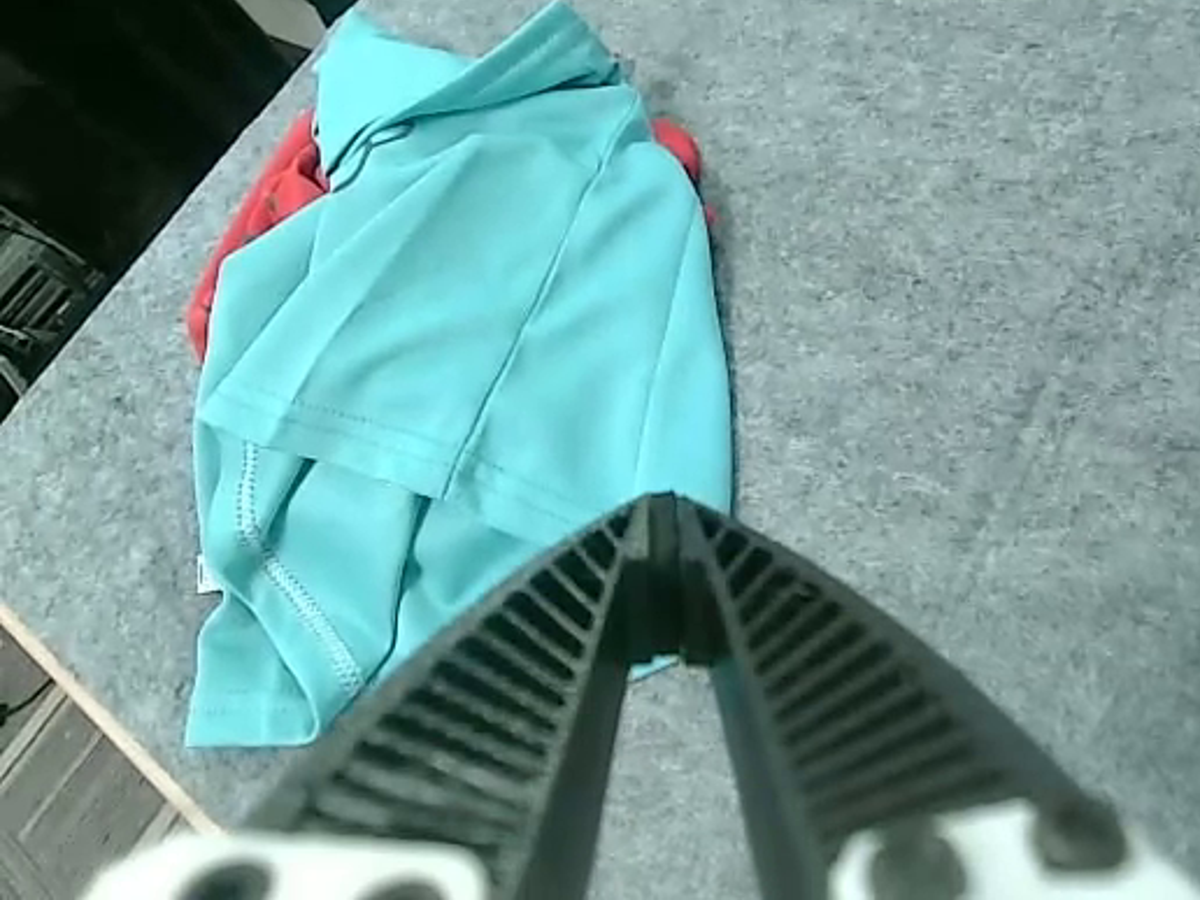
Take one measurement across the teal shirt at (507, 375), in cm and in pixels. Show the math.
Actual span: about 17.4 cm
Edge pixels: (198, 375), (729, 375)
Span in pixels = 729 - 198 = 531 px
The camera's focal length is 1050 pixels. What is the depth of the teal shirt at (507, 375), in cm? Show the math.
Distance from the camera = focal length * actual span / span in pixels = 1050 * 17.4 / 531 = 34.4 cm
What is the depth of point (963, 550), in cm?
30.2
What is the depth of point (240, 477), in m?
0.341
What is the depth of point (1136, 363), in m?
0.313
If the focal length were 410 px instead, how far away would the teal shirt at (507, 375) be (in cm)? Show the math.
Distance from the camera = focal length * actual span / span in pixels = 410 * 17.4 / 531 = 13.4 cm
